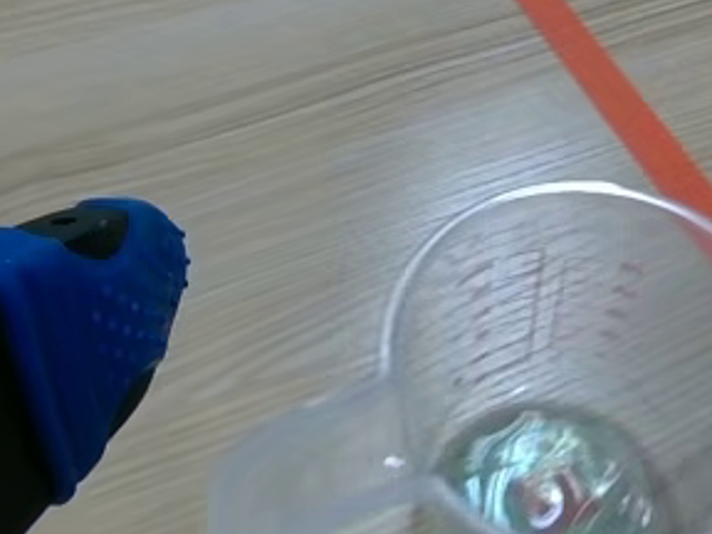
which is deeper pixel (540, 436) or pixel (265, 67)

pixel (265, 67)

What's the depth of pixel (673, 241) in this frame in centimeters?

22.3

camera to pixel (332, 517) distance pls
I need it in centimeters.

27.2

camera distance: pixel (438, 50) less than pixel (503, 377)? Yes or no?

No

